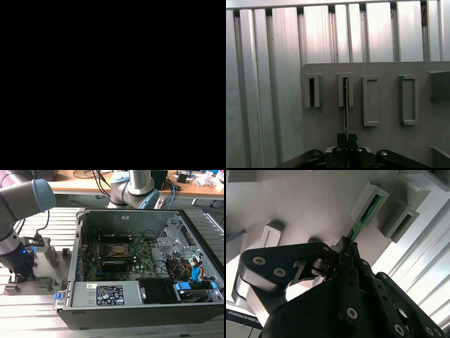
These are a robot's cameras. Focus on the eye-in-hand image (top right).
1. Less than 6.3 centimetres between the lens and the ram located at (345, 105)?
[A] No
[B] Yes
A
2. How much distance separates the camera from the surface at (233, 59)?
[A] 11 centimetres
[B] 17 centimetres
B
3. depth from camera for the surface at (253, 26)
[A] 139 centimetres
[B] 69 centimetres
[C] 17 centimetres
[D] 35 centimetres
C
